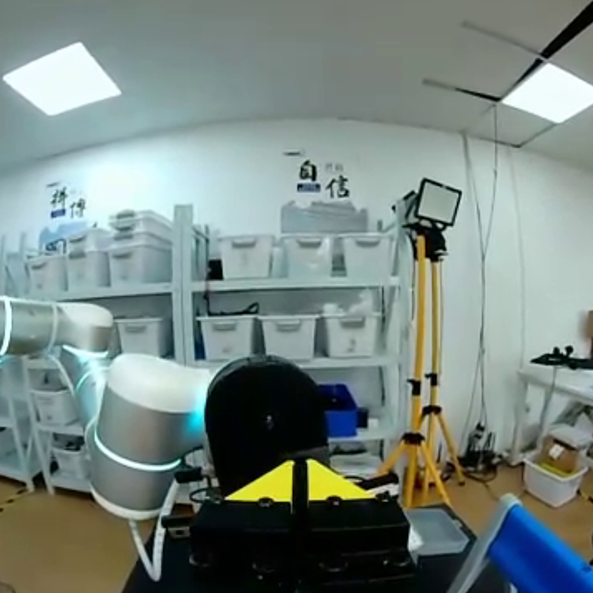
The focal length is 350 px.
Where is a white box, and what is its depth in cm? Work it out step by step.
Position in the image: (286, 333)
Edge pixels: (264, 338), (313, 338)
Size in pixels = 313 - 264 = 49 px
Actual size: about 23.8 cm
Distance = focal length * actual size / size in pixels = 350 * 23.8 / 49 = 170.0 cm
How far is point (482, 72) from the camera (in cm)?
143.2
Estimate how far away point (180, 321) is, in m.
1.784
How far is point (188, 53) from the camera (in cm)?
137.4
